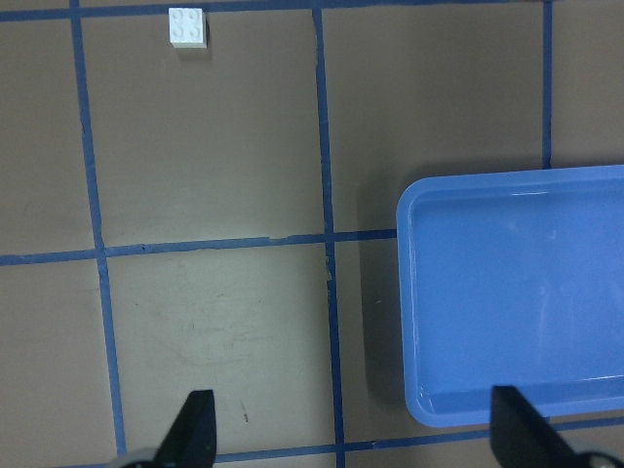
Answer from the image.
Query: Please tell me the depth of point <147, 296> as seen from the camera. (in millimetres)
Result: Somewhere near 479 millimetres.
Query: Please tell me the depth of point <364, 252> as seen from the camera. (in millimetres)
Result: Somewhere near 487 millimetres.
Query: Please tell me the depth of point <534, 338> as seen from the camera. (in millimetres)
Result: Somewhere near 507 millimetres.
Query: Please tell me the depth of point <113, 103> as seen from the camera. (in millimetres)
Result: Somewhere near 457 millimetres.
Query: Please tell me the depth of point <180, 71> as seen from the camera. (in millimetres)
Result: Somewhere near 457 millimetres.
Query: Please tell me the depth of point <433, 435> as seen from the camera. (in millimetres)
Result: Somewhere near 514 millimetres.
